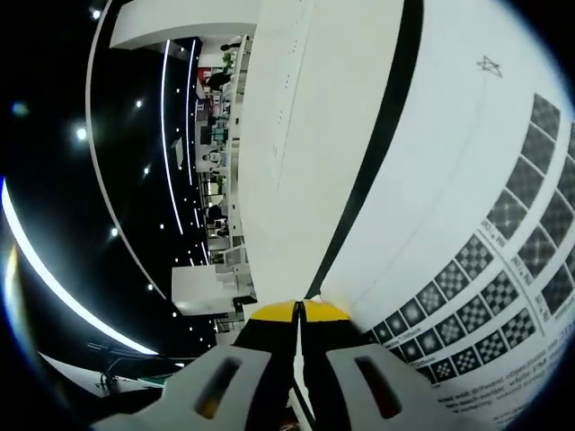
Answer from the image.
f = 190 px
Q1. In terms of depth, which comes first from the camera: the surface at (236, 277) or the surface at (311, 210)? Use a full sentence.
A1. Looking at the surface at (236, 277) and the surface at (311, 210), what sits nearer the lens is the surface at (311, 210).

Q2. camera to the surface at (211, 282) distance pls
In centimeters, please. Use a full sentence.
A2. The surface at (211, 282) has a depth from the camera of 389.1 centimetres.

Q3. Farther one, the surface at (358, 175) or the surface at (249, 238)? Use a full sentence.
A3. Of the surface at (358, 175) and the surface at (249, 238), the more remote from the camera is the surface at (249, 238).

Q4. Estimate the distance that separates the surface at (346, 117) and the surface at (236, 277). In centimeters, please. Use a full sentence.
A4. Between the surface at (346, 117) and the surface at (236, 277), the distance is 389.1 centimetres.

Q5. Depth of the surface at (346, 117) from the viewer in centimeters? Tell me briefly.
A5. The depth of the surface at (346, 117) is 8.6 centimetres.

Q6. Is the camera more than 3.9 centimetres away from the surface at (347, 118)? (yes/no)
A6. yes

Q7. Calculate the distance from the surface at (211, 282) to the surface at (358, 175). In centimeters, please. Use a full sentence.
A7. Measured in 3D, the distance from the surface at (211, 282) to the surface at (358, 175) is 452.0 centimetres.

